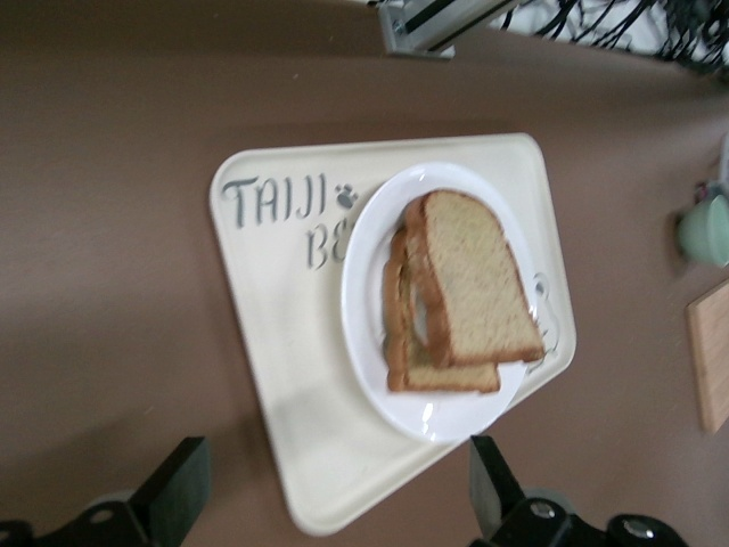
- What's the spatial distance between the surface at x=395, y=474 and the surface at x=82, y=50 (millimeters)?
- 351 millimeters
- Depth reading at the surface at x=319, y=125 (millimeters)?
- 333 millimeters
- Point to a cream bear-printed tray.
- x=286, y=343
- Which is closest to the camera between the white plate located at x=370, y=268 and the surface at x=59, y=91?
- the surface at x=59, y=91
